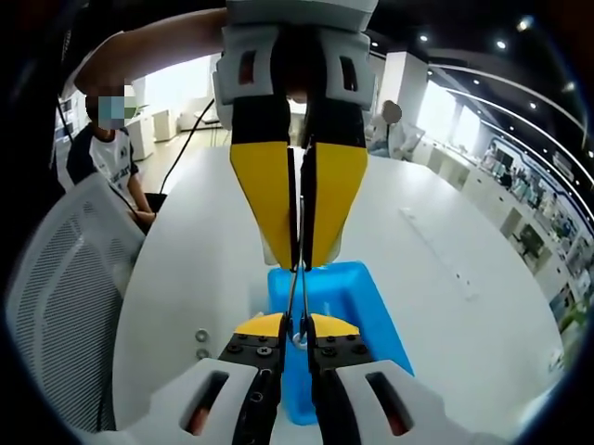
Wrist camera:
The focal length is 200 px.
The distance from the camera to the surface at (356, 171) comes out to 6.8cm.
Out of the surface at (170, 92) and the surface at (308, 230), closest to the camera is the surface at (308, 230).
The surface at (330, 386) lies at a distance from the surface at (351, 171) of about 7.5cm.
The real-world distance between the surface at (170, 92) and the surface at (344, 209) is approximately 472.1cm.
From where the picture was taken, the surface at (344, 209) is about 6.9cm away.
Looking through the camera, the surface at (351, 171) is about 6.7cm away.
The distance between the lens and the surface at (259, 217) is 6.6cm.
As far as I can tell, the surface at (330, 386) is 4.8cm from the camera.
